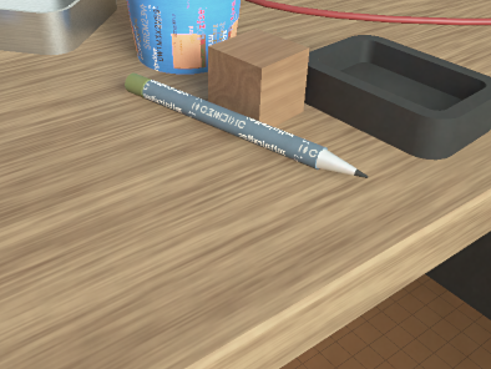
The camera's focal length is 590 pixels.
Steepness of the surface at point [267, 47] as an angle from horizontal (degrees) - 0°
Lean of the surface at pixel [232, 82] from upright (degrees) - 0°
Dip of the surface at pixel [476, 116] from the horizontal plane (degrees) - 89°
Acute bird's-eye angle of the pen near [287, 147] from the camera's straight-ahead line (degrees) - 55°
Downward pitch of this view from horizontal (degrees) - 35°
